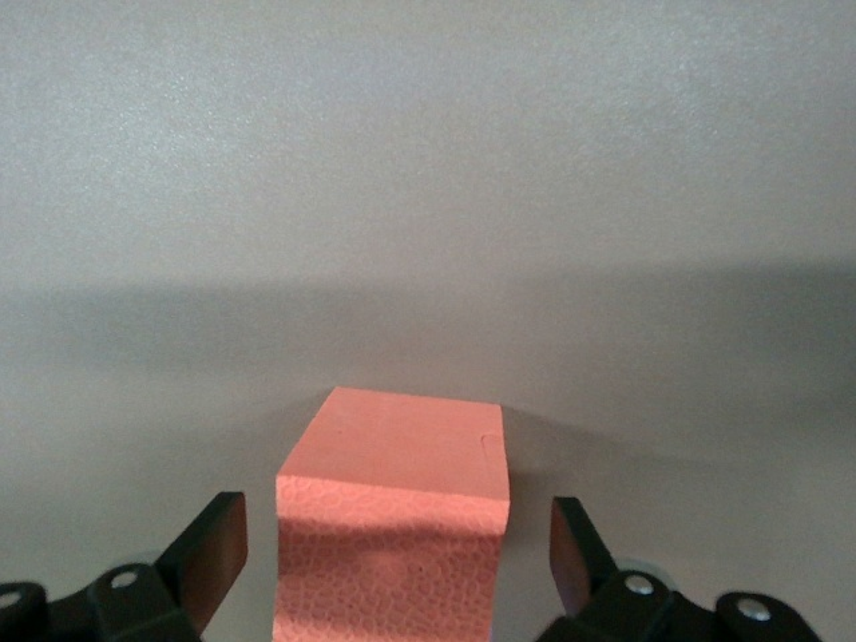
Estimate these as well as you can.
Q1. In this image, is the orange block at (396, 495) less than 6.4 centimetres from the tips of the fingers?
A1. Yes.

